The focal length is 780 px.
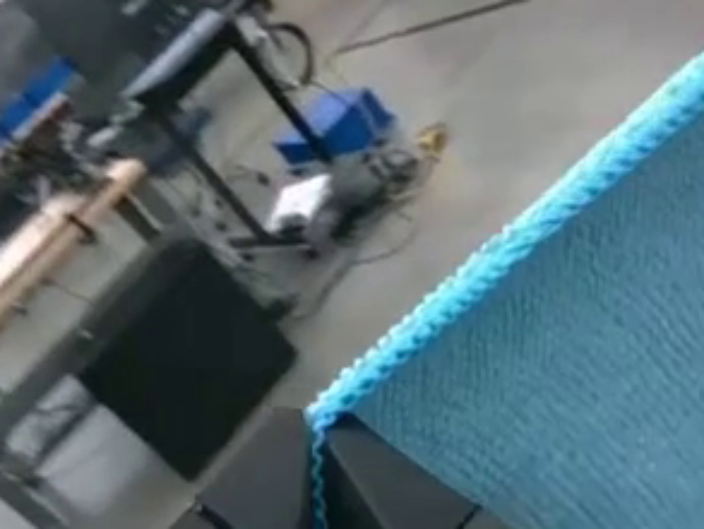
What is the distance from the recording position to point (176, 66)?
119.74 inches

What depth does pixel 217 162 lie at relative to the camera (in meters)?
4.72

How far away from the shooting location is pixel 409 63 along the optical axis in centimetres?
450.0

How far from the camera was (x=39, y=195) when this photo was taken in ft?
10.93

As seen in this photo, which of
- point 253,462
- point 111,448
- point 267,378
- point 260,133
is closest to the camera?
point 253,462

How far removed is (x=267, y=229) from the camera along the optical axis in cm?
347.3

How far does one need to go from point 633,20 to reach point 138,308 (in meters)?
2.22

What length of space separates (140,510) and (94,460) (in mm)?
572

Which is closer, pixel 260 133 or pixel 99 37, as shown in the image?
pixel 99 37

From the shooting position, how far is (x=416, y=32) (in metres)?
4.81

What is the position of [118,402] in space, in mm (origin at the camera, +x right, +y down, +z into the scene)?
(-755, 446, 2420)

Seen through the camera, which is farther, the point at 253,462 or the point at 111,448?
the point at 111,448

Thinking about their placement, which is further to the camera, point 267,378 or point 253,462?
point 267,378

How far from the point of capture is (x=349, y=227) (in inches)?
133.19

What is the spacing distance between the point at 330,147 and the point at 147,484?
1.76 metres

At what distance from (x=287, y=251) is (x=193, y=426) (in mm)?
1178

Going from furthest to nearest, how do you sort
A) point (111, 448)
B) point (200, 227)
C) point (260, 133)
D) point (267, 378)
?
1. point (260, 133)
2. point (200, 227)
3. point (111, 448)
4. point (267, 378)

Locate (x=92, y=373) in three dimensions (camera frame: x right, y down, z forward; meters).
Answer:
(-0.824, 0.346, 2.366)

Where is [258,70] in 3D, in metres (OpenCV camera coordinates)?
(-0.418, -0.838, 3.407)

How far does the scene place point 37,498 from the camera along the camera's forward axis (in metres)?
2.92

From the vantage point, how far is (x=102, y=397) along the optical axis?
238.8 centimetres

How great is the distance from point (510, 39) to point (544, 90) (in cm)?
71.2

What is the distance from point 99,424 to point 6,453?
39.3 cm
